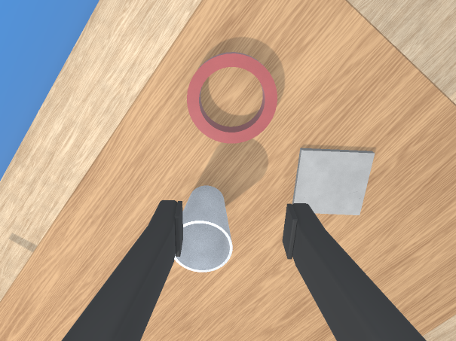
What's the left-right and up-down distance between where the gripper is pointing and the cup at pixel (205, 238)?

0.9 inches to the left, 6.4 inches down.

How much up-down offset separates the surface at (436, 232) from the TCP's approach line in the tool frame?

7.1 inches down.

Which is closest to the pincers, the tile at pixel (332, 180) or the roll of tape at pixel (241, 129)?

The roll of tape.

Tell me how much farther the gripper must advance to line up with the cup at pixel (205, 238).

About 7.9 inches.

